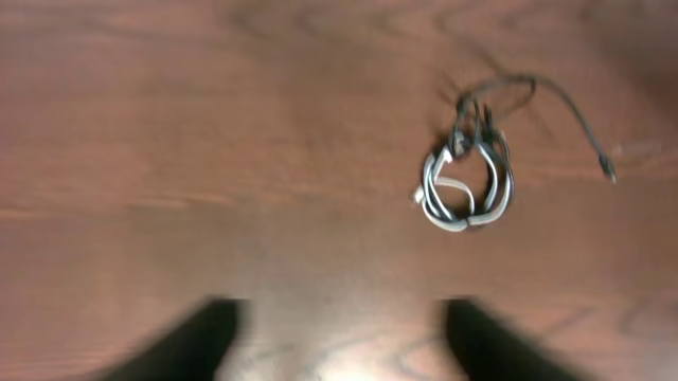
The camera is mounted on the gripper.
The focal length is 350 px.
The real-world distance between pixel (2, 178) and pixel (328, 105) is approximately 16.3 in.
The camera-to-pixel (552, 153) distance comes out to 19.7 in.
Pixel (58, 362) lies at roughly 15.8 in from the camera.
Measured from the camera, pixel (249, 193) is 17.6 in away.
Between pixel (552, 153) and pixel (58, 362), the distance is 27.5 in.
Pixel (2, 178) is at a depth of 16.5 in.
